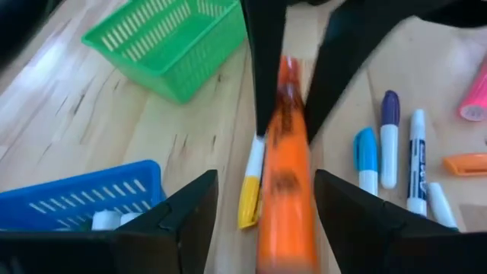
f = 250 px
the orange marker at column 286, row 252 up/down from approach axis (gripper frame) (centimetres; positive means up) ... -0.1
jaw tip to the blue marker at column 364, row 141 distance (centimetres) ... 11.5
the orange marker at column 286, row 252 z distance from camera (centimetres) ... 7.3
side shift to align with the orange marker at column 286, row 252 (centimetres; positive means right) ... 0.2
